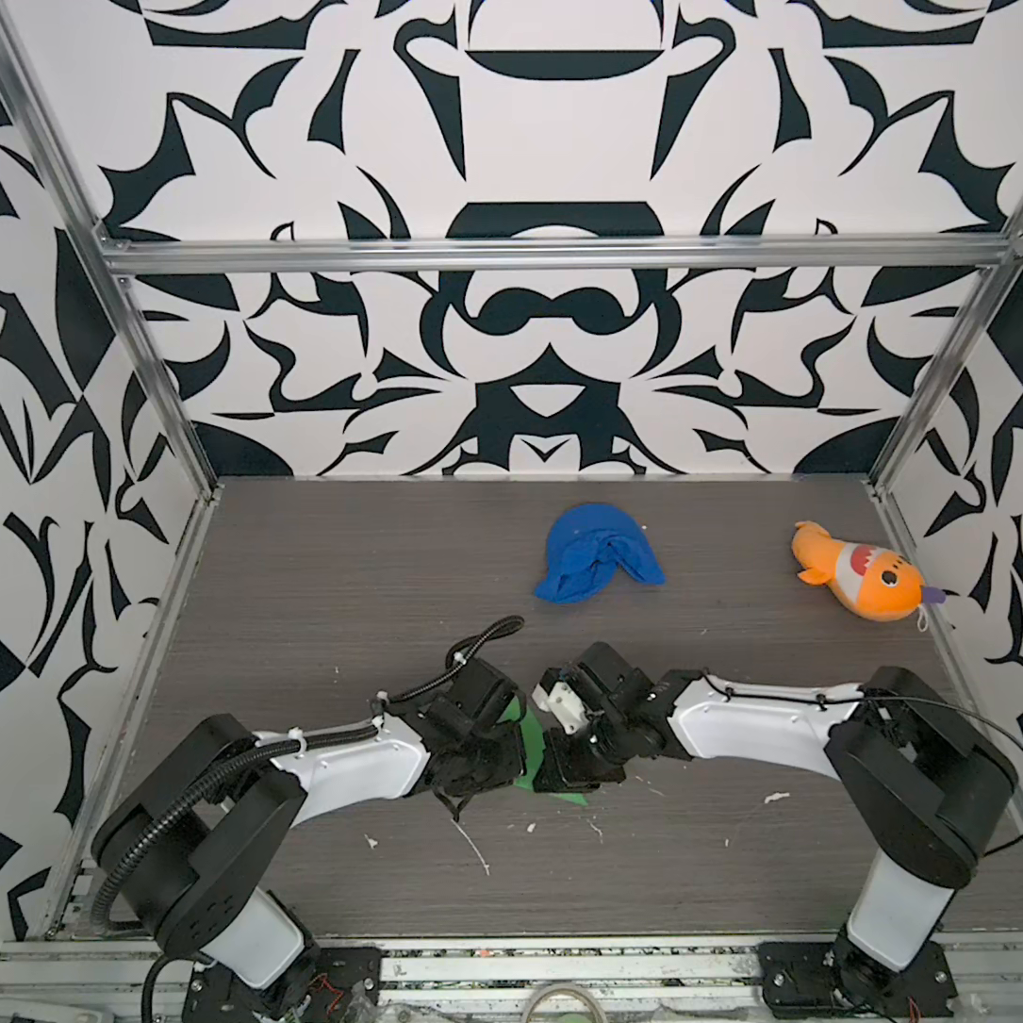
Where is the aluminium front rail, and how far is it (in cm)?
(676, 980), 76.7 cm
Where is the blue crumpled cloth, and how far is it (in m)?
(583, 552), 1.068 m
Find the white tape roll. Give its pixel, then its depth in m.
(526, 1012), 0.718 m
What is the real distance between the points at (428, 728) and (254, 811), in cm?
22.9
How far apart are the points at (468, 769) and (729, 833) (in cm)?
34.2
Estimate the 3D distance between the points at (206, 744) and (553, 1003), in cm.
49.7
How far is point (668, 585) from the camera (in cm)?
109.9
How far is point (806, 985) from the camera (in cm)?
74.9
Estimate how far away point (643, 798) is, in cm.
89.6
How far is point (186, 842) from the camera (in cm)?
45.5
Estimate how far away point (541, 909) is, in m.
0.813
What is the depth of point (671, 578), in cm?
110.2
